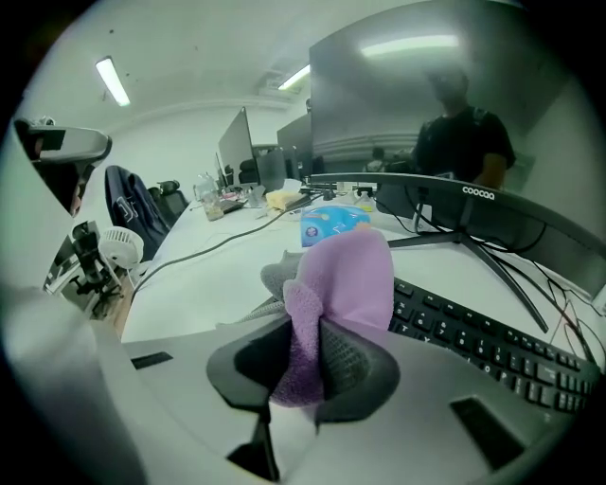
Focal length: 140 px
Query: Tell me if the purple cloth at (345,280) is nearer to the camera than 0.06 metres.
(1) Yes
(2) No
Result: (2) No
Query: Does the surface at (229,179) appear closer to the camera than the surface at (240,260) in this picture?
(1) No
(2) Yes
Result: (1) No
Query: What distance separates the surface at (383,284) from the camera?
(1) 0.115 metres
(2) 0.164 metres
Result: (1) 0.115 metres
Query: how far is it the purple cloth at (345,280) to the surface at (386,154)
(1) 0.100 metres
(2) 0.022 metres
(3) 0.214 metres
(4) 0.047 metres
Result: (3) 0.214 metres
